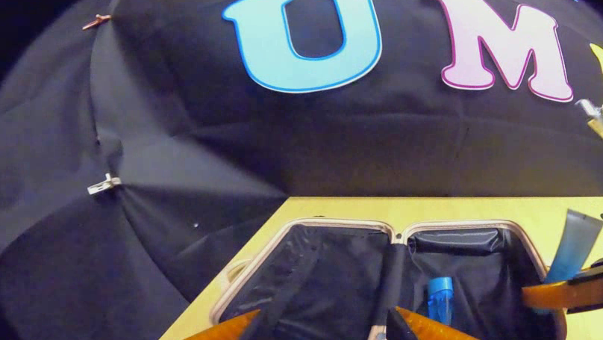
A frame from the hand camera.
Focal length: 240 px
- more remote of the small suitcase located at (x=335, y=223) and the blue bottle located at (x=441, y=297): small suitcase
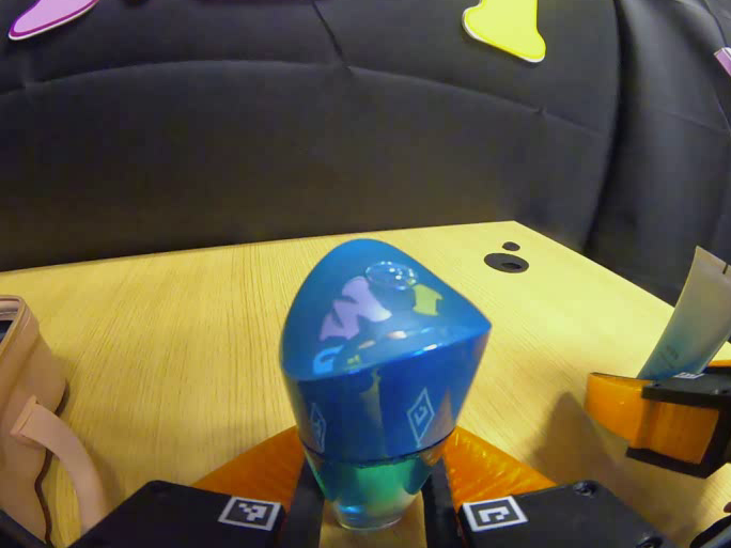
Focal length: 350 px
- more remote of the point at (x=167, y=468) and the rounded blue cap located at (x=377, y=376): point at (x=167, y=468)
